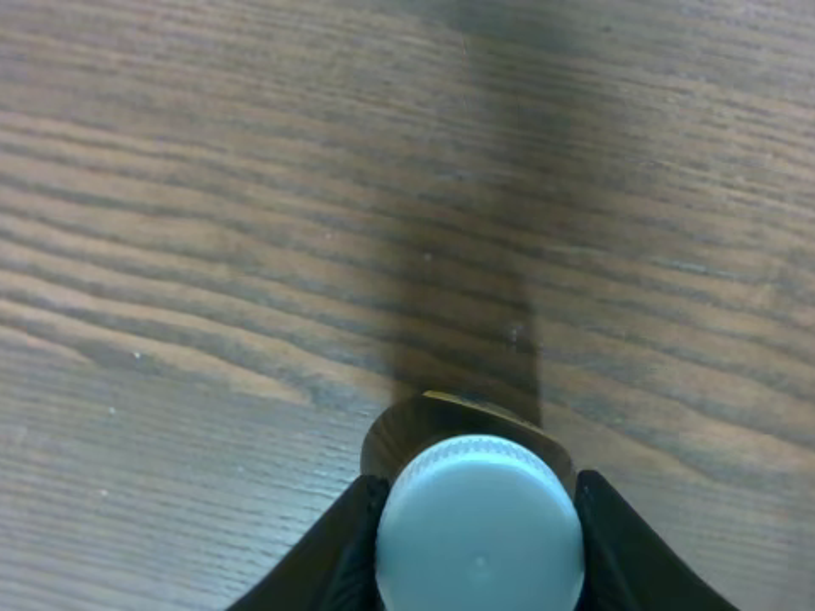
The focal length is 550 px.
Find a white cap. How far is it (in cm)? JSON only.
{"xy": [479, 549], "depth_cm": 7.4}
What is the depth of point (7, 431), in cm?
18.2
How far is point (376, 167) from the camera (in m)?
0.195
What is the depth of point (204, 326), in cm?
18.8
